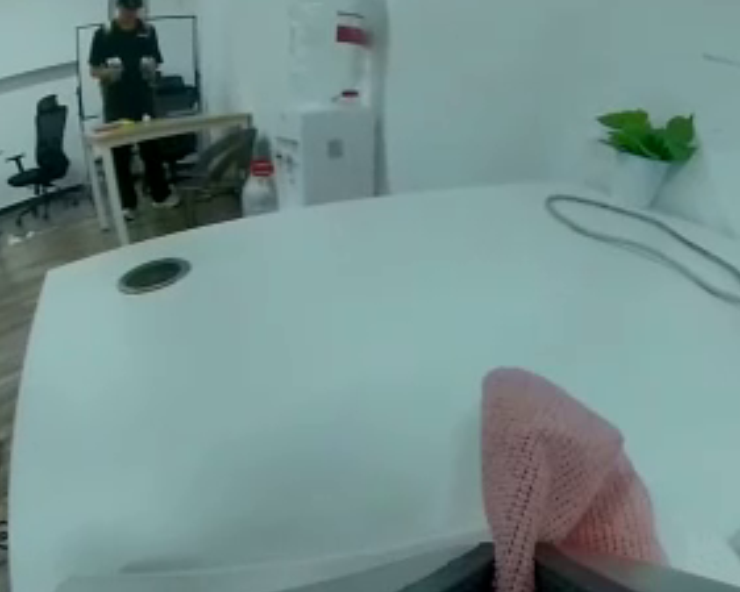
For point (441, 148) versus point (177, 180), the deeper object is point (177, 180).
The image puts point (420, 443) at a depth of 18.7 cm.
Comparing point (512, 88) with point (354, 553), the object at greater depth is point (512, 88).
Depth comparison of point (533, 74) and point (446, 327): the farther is point (533, 74).
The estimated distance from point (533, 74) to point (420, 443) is 95.8 cm.
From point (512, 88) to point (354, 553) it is 105.1 cm.
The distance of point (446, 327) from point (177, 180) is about 432.4 cm.
